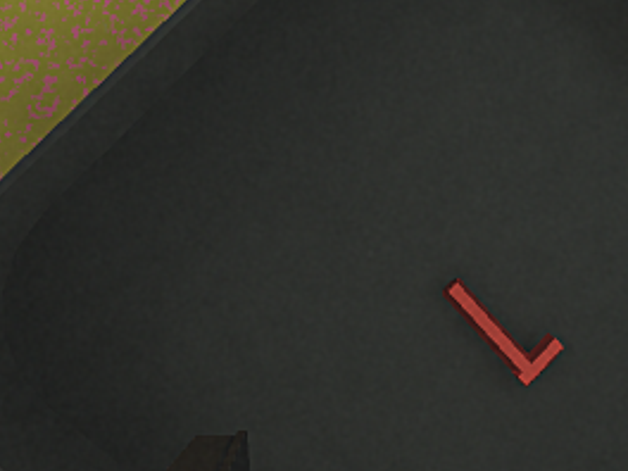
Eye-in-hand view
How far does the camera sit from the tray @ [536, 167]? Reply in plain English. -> 231 mm from the camera.
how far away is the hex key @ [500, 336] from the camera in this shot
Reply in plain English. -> It's 226 mm away.
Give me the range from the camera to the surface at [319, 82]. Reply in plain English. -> Approximately 228 mm.
